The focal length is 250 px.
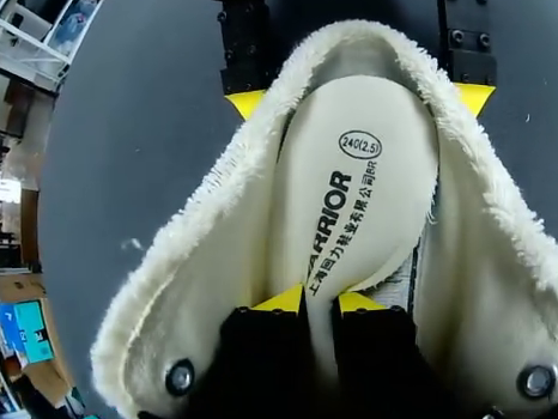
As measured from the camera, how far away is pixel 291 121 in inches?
3.76

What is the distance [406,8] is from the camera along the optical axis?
109 millimetres

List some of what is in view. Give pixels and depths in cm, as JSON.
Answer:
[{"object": "insole", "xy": [356, 200], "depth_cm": 9.1}]

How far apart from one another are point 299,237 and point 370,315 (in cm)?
4.0

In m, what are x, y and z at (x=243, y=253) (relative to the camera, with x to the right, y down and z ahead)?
(-0.014, 0.017, 0.095)

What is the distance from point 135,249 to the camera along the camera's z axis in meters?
0.162

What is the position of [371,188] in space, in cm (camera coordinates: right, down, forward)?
(3.4, -0.8, 8.9)

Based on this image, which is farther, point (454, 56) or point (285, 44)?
point (285, 44)

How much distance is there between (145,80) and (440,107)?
21.3 centimetres

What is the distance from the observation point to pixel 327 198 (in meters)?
0.094

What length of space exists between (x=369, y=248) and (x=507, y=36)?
0.174 m

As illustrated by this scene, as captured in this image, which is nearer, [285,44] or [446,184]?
[446,184]

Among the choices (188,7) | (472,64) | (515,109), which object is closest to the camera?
(472,64)

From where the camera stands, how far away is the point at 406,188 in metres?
0.085

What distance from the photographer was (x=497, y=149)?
93 millimetres

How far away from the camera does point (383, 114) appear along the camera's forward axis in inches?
3.42

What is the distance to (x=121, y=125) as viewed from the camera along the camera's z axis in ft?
0.584

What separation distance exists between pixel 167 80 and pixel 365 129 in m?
0.157
